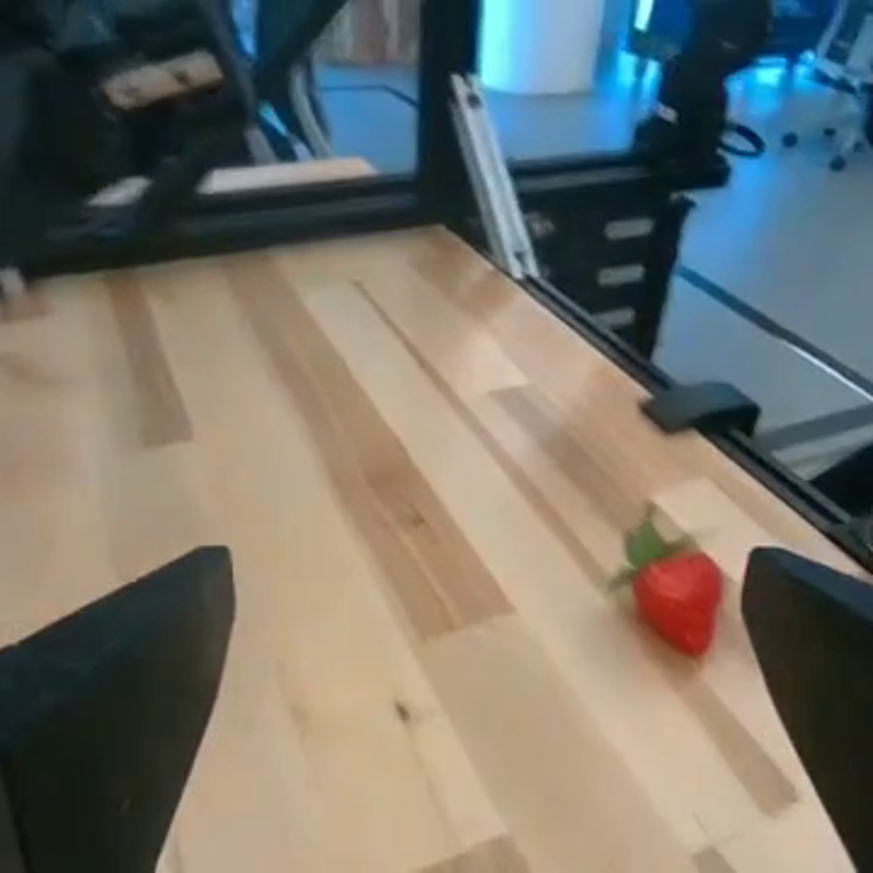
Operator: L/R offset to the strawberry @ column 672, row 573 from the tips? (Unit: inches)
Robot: 2.9 inches to the right.
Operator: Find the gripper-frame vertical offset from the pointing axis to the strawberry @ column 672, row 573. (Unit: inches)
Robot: 3.2 inches down.
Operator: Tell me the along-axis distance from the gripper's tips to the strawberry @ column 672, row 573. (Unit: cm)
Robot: 14.6 centimeters.
